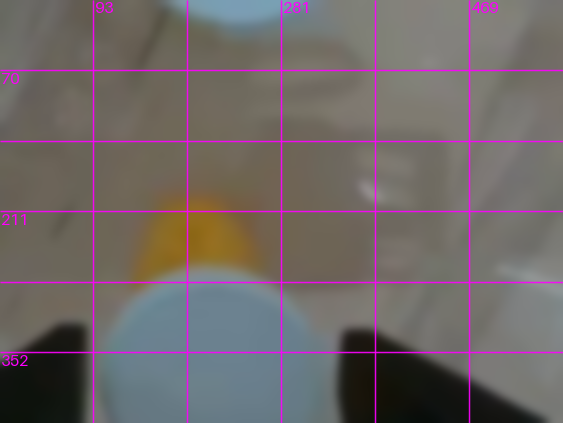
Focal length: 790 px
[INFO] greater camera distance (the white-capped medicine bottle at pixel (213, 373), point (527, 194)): Point (527, 194).
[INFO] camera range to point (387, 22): 149 mm.
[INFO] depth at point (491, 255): 162 mm.
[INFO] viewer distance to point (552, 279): 164 mm.
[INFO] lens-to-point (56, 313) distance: 150 mm.
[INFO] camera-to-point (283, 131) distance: 150 mm.
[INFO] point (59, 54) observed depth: 140 mm.
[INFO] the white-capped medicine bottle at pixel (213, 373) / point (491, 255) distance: 89 mm.
